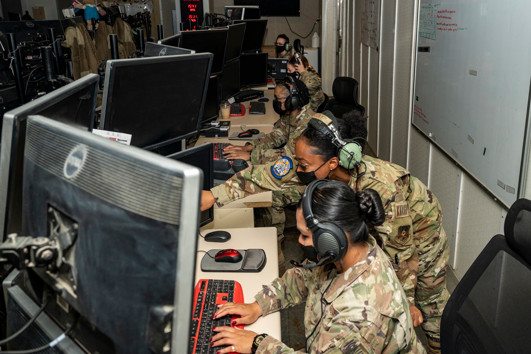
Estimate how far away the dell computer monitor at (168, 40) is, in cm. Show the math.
Edges: (157, 40), (179, 43)
True span ~ 11.7 cm
Span in the image = sqrt((179 - 157)**2 + (43 - 40)**2) = 22 px
Focal length ~ 430 px
Depth = focal length * true span / span in the image = 430 * 11.7 / 22 = 228.7 cm
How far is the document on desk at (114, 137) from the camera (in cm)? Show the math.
Edges: (92, 132), (130, 139)
True span ~ 11.7 cm
Span in the image = sqrt((130 - 92)**2 + (139 - 132)**2) = 39 px
Depth = focal length * true span / span in the image = 430 * 11.7 / 39 = 129.0 cm
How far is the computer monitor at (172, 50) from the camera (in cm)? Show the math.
Edges: (144, 54), (194, 50)
True span ~ 22.0 cm
Span in the image = sqrt((194 - 144)**2 + (54 - 50)**2) = 50 px
Depth = focal length * true span / span in the image = 430 * 22.0 / 50 = 189.2 cm
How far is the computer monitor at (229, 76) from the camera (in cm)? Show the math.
Edges: (231, 60), (230, 96)
True span ~ 33.1 cm
Span in the image = sqrt((231 - 230)**2 + (96 - 60)**2) = 36 px
Depth = focal length * true span / span in the image = 430 * 33.1 / 36 = 395.4 cm
